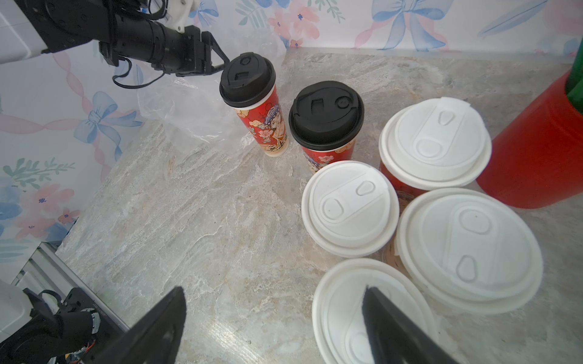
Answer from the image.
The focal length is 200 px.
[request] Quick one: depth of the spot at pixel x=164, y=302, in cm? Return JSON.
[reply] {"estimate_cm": 8.2}
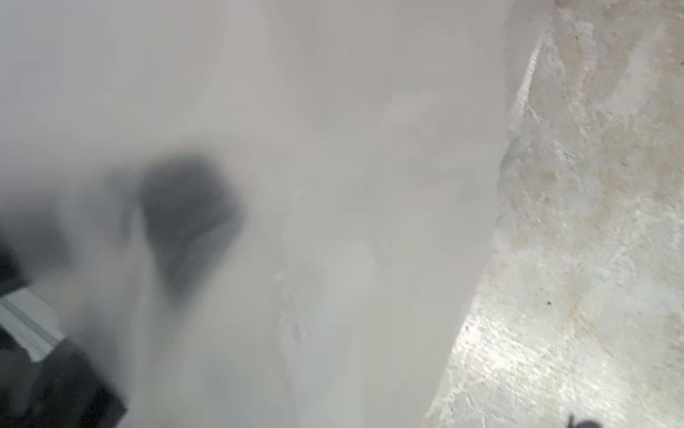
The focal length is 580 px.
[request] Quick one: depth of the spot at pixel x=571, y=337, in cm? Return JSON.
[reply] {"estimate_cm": 29.5}
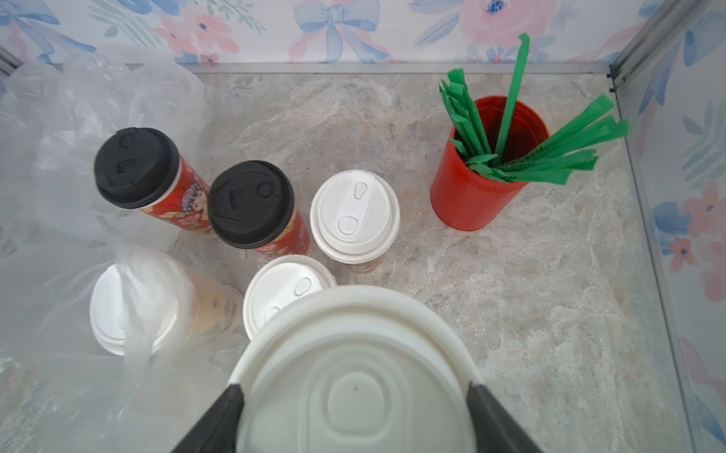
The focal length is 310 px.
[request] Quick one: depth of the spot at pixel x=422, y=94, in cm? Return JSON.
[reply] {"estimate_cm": 55.3}
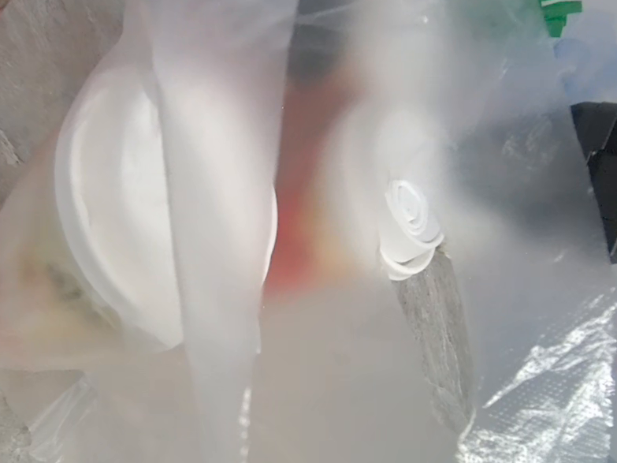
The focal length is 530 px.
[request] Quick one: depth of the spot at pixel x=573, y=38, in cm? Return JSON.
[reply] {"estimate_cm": 74.4}
